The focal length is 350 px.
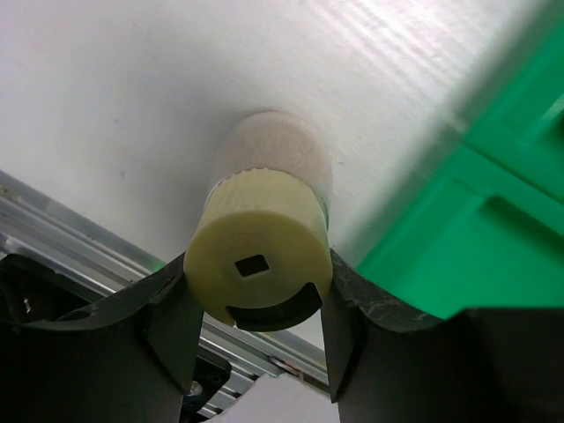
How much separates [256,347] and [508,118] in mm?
239

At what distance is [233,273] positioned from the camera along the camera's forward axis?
0.108 meters

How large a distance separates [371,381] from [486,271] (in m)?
0.223

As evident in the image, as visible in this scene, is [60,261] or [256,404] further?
[256,404]

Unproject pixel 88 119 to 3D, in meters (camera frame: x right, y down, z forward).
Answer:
(-0.114, -0.058, 0.209)

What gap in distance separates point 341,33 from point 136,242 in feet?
0.623

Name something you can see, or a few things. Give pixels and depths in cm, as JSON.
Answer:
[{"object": "cream yellow-capped bottle", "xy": [258, 275], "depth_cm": 10.8}]

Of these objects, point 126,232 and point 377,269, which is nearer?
point 377,269

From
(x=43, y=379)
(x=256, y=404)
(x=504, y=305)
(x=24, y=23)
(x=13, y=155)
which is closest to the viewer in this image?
(x=43, y=379)

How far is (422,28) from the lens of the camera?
18.0 centimetres

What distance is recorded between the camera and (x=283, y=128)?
0.183 meters

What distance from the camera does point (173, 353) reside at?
3.77 inches

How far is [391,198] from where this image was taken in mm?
224

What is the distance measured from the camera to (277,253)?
0.104m

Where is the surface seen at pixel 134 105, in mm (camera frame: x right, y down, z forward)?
(-84, -65, 205)

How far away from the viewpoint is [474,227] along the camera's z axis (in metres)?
0.228

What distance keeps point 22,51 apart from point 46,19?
2.4cm

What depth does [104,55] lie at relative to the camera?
0.193m
